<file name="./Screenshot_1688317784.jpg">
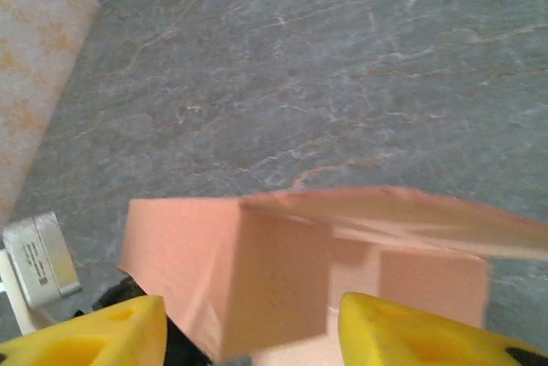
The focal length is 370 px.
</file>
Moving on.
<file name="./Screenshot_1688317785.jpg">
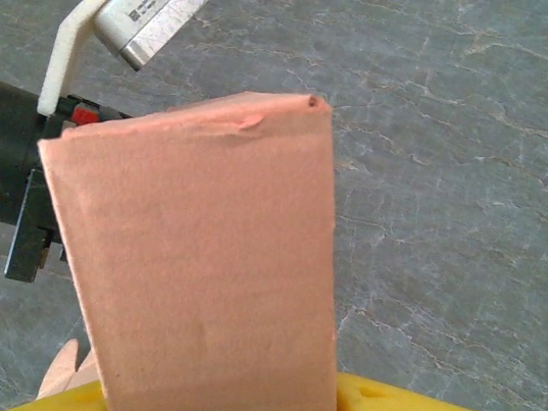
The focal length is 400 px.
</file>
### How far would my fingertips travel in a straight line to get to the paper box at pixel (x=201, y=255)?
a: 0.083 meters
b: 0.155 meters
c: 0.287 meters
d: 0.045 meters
d

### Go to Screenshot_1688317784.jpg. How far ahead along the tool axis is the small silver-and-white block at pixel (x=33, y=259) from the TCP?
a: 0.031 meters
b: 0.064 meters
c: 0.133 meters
b

